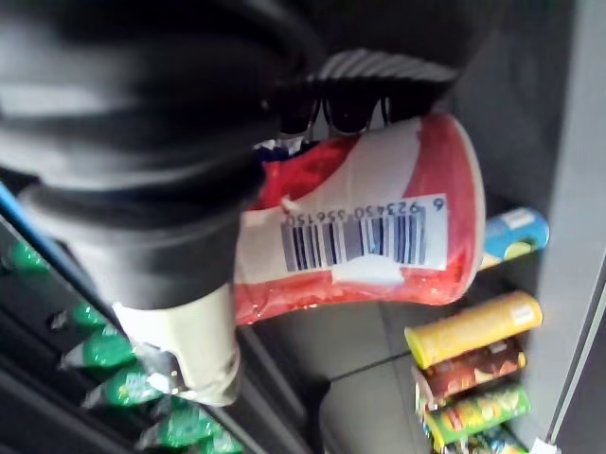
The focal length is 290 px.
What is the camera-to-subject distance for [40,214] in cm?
6.2

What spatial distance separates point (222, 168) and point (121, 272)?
0.039 metres

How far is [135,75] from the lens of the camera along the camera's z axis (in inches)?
2.37

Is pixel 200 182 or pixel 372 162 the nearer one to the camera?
pixel 200 182

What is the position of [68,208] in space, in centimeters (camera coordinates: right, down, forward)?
(-4.9, -0.6, 6.1)

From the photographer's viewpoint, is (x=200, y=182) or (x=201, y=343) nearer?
(x=200, y=182)

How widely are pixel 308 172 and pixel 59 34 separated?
0.250 ft

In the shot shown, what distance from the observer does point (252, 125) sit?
83 millimetres

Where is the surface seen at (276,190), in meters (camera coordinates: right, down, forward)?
(-0.007, -0.019, 0.113)

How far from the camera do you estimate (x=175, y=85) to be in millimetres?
66

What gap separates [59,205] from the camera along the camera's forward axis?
0.202ft

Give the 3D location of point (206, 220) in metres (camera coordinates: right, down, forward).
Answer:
(-0.021, -0.004, 0.068)

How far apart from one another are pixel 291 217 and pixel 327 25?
0.069m

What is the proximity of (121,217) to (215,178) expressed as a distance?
0.072ft

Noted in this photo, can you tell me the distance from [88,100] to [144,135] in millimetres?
13

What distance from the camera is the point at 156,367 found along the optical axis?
101 millimetres

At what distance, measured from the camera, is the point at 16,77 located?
0.189ft

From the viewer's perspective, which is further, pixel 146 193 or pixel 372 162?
pixel 372 162

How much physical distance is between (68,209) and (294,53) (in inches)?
2.94

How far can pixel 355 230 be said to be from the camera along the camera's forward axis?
11.3 cm

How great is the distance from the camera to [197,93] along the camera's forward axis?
7.0cm
